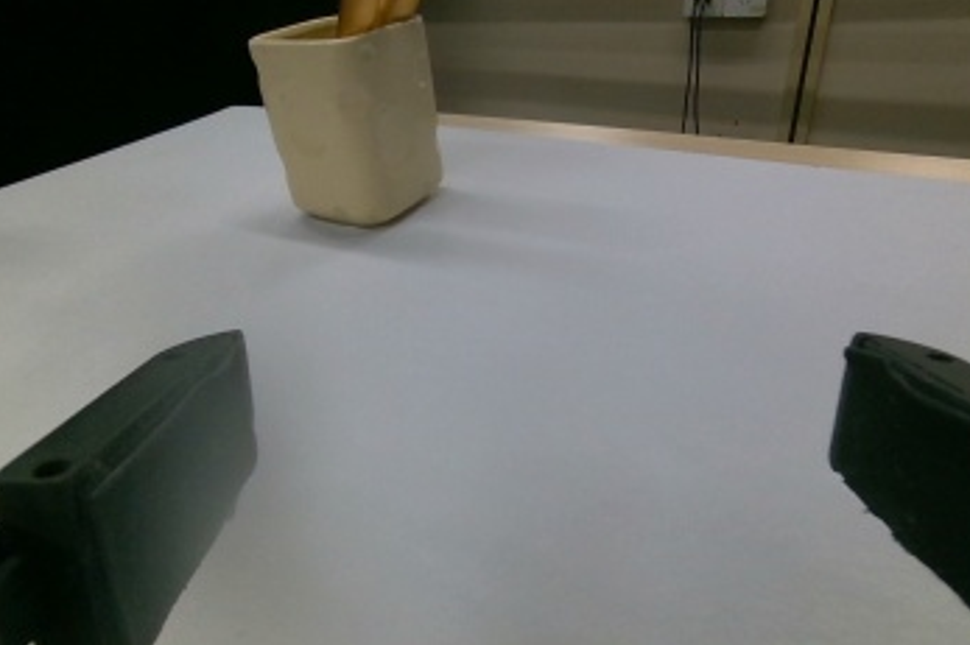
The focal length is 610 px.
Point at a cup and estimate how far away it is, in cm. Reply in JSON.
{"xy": [350, 115], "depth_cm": 32.6}
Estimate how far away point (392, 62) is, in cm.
33.4
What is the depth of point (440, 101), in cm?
177.6
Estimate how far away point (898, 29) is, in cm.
119.1
